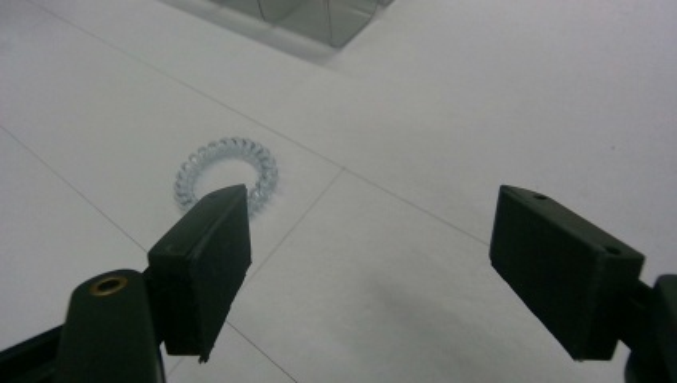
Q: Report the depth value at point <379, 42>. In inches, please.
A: Looks like 9.6 inches.
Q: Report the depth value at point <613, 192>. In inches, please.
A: Looks like 6.6 inches.
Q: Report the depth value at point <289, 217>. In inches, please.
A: Looks like 6.8 inches.
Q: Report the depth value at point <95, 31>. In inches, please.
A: Looks like 10.9 inches.
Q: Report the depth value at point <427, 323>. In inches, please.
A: Looks like 5.6 inches.
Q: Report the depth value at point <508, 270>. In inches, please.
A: Looks like 3.6 inches.
